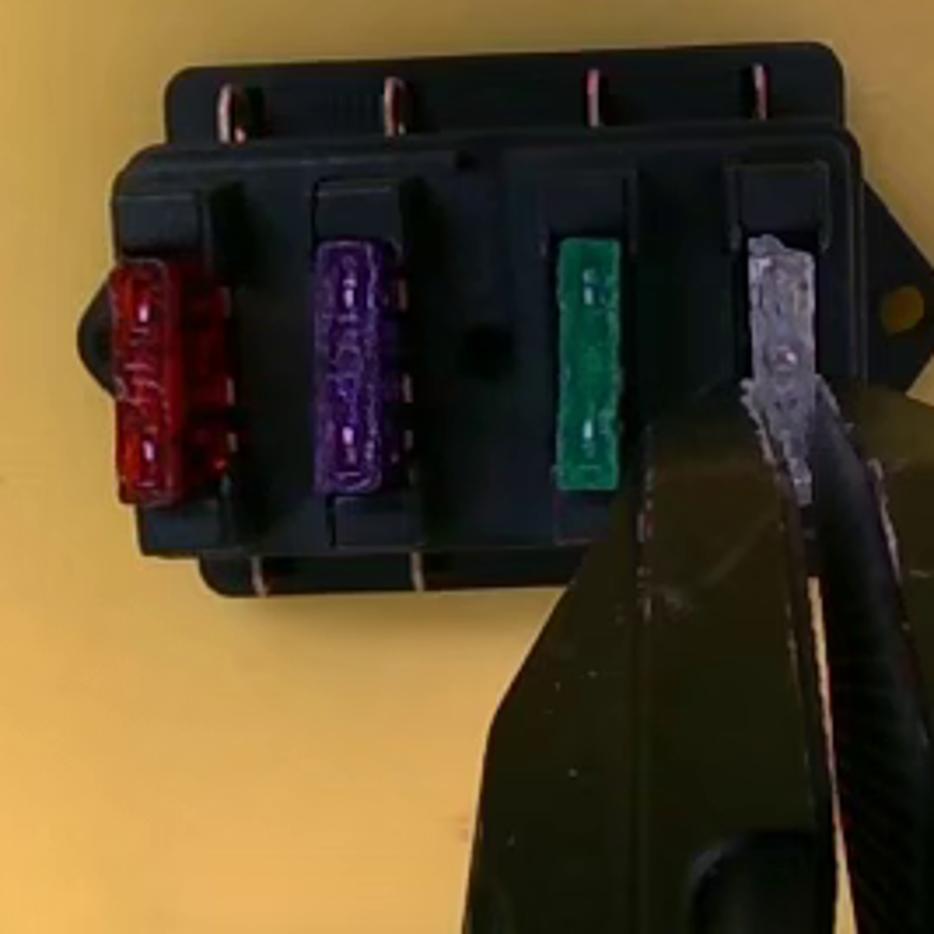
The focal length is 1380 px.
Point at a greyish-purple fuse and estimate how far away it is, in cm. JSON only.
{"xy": [358, 281], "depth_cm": 11.5}
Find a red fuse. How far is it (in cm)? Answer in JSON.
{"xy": [169, 309], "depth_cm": 11.6}
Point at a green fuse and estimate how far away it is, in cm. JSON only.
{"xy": [589, 264], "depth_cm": 11.1}
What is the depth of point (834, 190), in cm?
11.4
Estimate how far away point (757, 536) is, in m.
0.07
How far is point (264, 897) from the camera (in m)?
0.14
